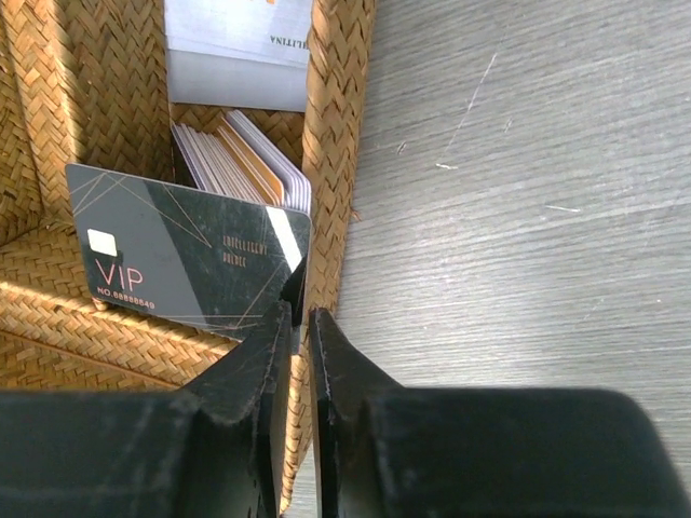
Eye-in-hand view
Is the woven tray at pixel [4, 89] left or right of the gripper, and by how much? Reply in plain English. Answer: The left-right offset of the woven tray at pixel [4, 89] with respect to the end effector is 5.5 inches left.
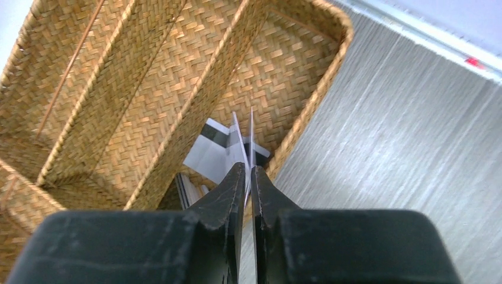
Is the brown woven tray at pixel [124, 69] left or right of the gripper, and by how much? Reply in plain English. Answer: The left-right offset of the brown woven tray at pixel [124, 69] with respect to the end effector is 4.6 inches left.
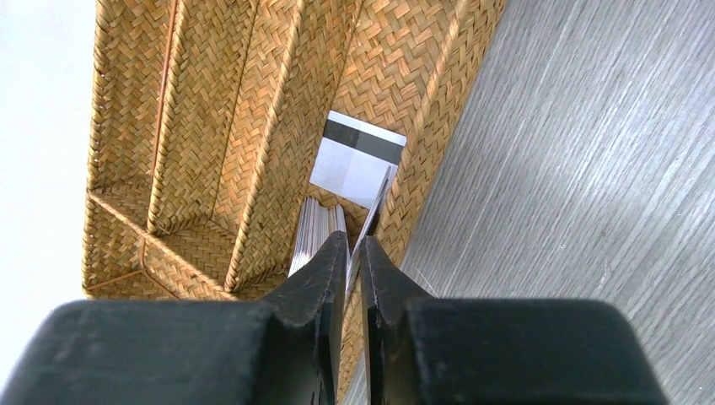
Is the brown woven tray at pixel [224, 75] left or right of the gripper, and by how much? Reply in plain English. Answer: The left-right offset of the brown woven tray at pixel [224, 75] with respect to the end effector is 3.8 inches left.
